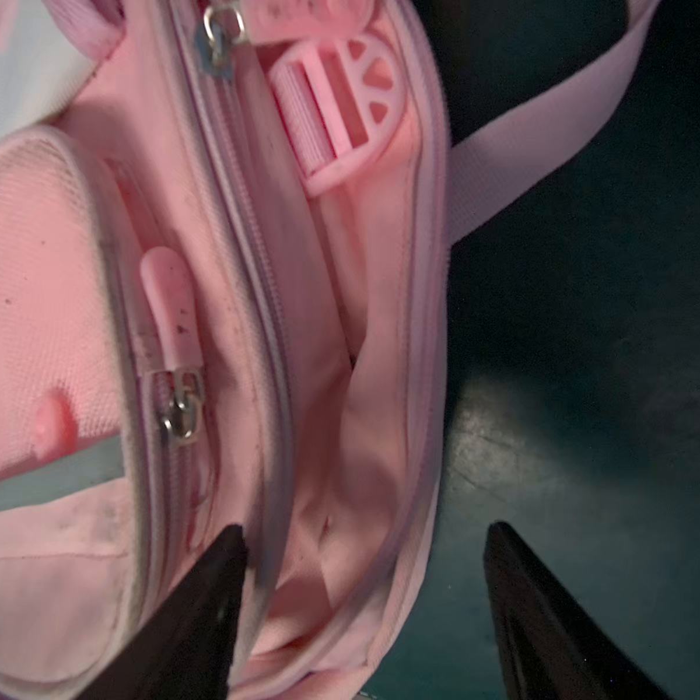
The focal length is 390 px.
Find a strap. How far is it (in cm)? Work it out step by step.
Pixel: (504, 158)
Opposite edges: (535, 97), (579, 150)
Span in pixels = √((579 − 535)² + (150 − 97)²) = 69 px
Actual span ≈ 1.9 cm
Depth = focal length × actual span ÷ span in pixels = 390 × 1.9 ÷ 69 = 10.7 cm
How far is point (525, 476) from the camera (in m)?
0.13
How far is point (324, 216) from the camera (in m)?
0.11
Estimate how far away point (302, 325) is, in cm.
10.8
